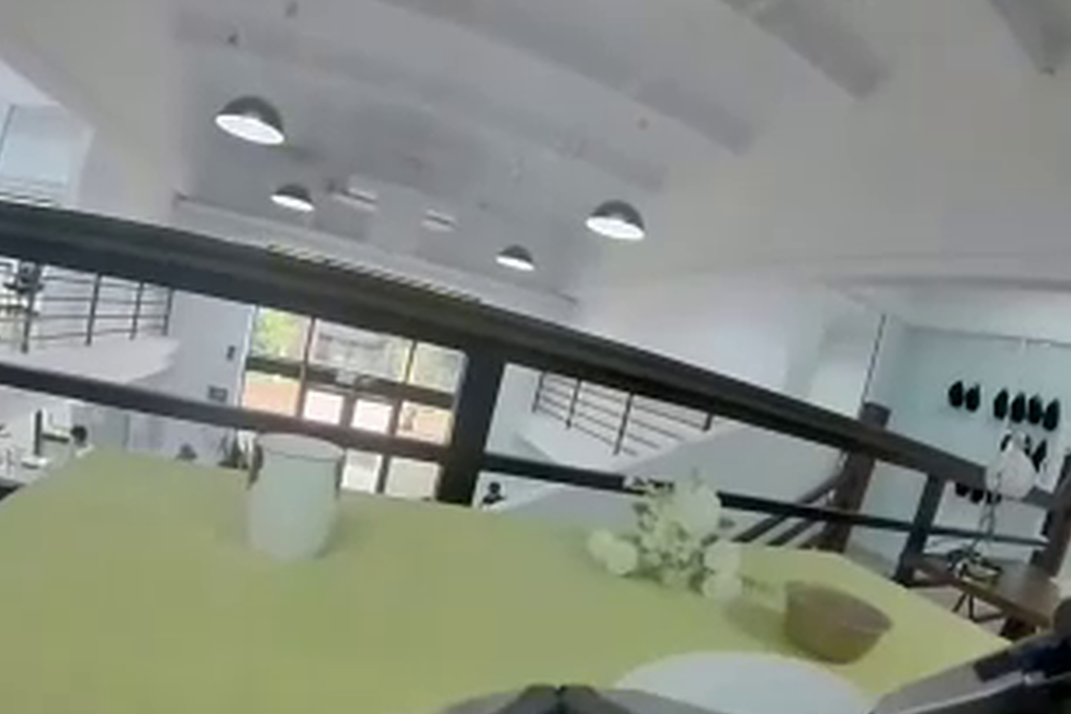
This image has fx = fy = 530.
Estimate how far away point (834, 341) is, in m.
4.475
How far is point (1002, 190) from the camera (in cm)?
236.2
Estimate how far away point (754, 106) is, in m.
3.753
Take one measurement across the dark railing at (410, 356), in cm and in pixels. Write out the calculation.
Real size ≈ 24.7 cm
Edge pixels: (391, 455), (424, 290)
Size in the image = √((424 − 391)² + (455 − 290)²) = 168 px
